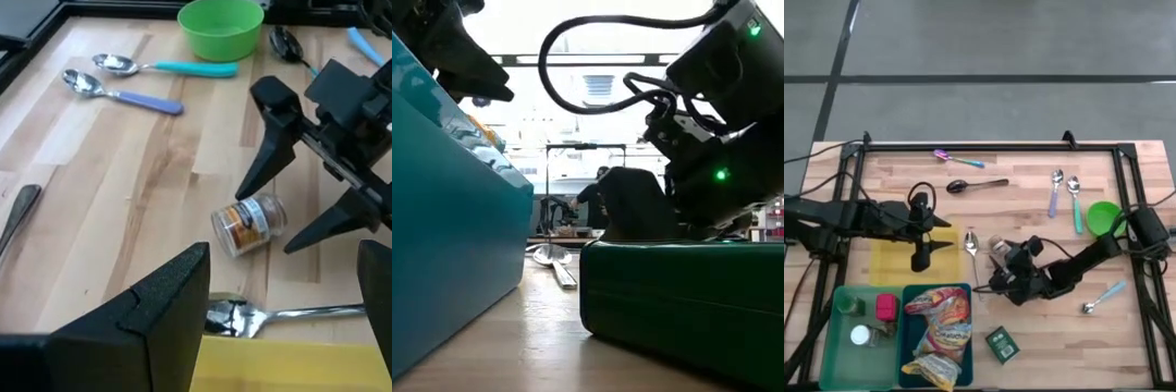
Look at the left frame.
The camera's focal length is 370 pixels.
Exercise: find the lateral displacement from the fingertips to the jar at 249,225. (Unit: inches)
Left: 0.5 in
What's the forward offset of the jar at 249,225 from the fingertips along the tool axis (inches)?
~6.8 in
